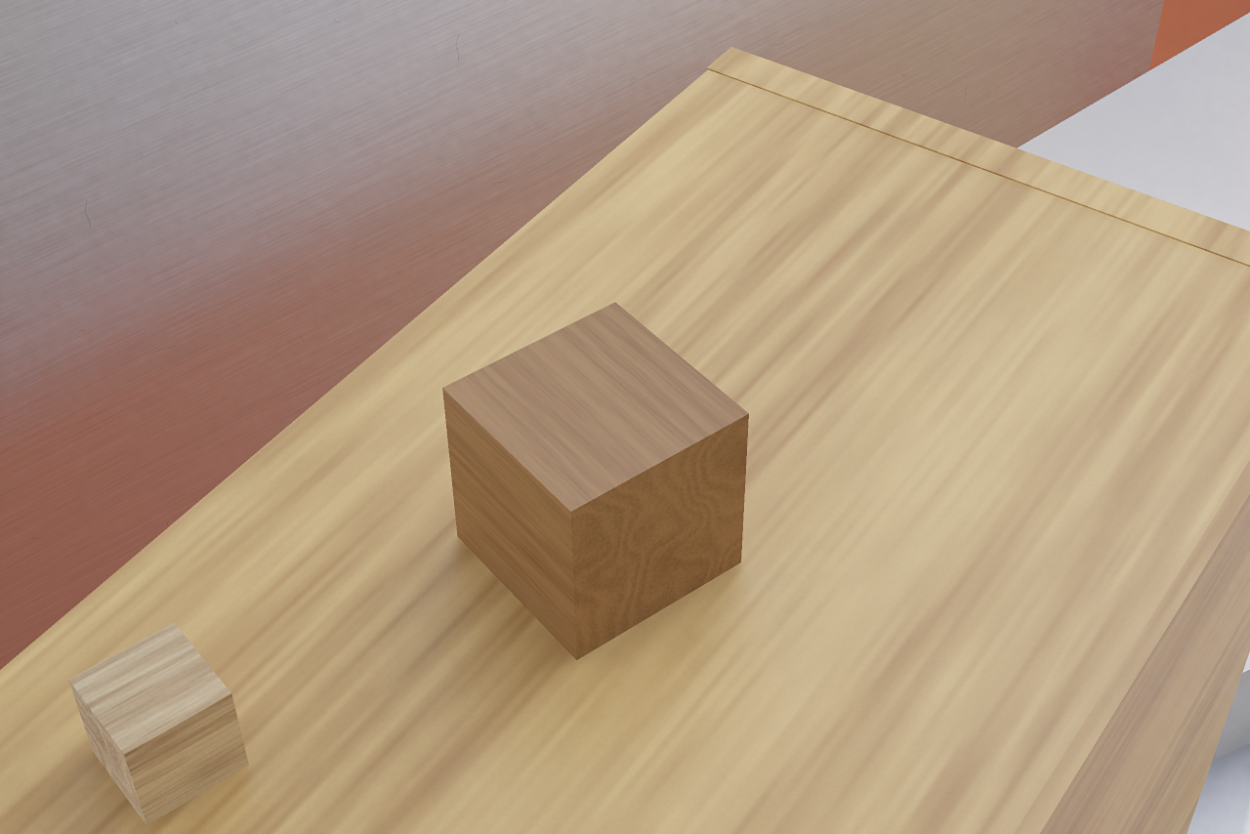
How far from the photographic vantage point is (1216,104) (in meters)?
1.06

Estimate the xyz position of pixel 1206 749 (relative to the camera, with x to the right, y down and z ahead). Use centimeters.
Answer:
(17.9, 10.2, 57.4)

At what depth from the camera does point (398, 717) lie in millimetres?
377

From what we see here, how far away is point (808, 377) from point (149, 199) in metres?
0.47

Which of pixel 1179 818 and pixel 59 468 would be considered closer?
pixel 1179 818

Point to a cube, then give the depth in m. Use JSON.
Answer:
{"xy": [597, 476], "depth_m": 0.364}

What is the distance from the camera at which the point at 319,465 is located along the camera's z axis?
16.92 inches

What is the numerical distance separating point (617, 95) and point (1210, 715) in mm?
563

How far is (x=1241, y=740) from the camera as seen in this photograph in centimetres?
73.2

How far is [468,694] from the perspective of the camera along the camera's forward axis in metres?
0.38

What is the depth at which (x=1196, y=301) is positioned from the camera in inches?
18.50

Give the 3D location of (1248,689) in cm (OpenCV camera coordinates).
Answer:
(23.5, 10.3, 70.6)

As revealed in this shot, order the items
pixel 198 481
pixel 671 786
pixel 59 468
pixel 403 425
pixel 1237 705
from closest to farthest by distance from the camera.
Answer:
1. pixel 671 786
2. pixel 403 425
3. pixel 1237 705
4. pixel 59 468
5. pixel 198 481

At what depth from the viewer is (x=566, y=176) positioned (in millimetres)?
1018

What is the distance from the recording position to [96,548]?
929mm

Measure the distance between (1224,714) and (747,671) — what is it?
0.25m

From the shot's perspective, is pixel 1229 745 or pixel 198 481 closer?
pixel 1229 745

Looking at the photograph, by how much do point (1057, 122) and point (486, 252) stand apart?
0.53 m
